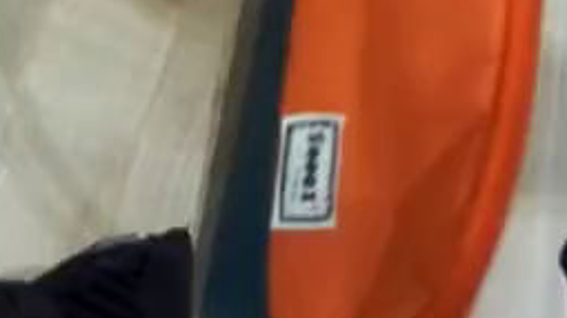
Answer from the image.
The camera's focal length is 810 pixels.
The orange fabric at (412, 56) has a depth from the camera of 0.227 meters.
The maximum extent of the small white label at (307, 159) is roughly 0.034 meters.
